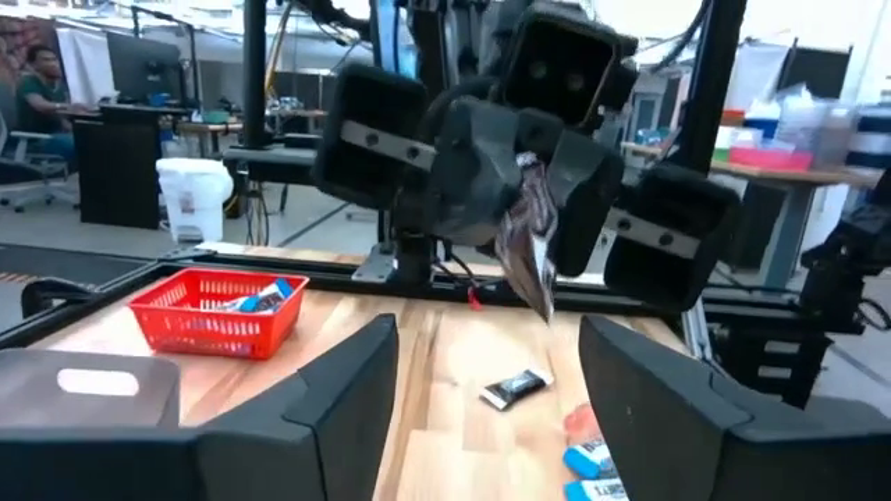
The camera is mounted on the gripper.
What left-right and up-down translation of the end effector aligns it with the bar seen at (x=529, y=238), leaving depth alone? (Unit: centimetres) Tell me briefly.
Approximately 1.3 cm right and 1.5 cm up.
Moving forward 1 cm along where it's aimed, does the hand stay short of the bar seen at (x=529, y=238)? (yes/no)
yes
